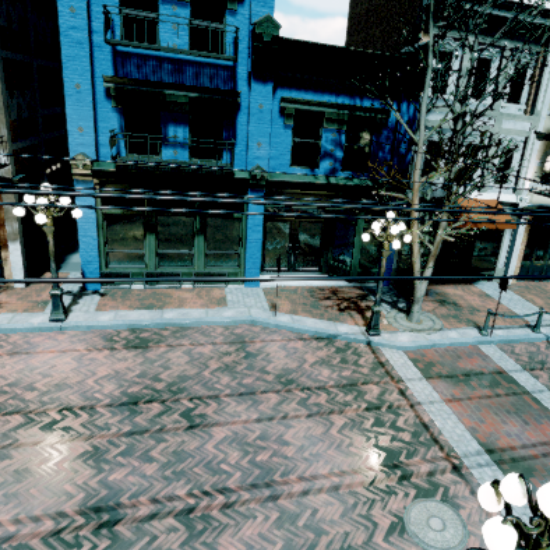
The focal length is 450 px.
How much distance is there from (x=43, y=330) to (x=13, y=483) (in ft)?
17.6

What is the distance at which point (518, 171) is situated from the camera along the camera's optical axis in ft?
53.6

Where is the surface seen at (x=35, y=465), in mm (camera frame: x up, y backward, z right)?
(-3247, -8409, -4010)

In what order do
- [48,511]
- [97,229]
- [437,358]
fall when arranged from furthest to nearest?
[97,229], [437,358], [48,511]

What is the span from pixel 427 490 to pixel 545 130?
14.8 metres

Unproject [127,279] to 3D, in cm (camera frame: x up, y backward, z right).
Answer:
(-3, -306, -93)

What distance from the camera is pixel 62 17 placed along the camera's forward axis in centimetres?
1232

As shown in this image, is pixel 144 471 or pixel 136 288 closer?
pixel 144 471

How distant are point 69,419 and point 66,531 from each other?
8.77 ft

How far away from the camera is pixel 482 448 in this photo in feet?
29.0

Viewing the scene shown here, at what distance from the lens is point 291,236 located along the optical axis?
16653mm

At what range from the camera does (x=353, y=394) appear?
10509mm

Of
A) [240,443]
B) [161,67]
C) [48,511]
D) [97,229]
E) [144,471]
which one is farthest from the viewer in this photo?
[97,229]

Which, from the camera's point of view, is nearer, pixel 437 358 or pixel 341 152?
pixel 437 358

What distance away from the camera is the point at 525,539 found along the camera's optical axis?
337cm

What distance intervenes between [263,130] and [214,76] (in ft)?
6.83

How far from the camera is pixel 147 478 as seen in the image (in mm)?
8154

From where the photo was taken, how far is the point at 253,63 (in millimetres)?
13130

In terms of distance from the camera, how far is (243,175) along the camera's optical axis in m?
14.3

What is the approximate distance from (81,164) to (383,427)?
10760 millimetres

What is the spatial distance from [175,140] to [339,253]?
696cm

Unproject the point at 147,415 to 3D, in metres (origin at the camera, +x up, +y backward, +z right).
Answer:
(-2.85, -9.68, -2.52)

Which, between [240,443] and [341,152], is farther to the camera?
[341,152]
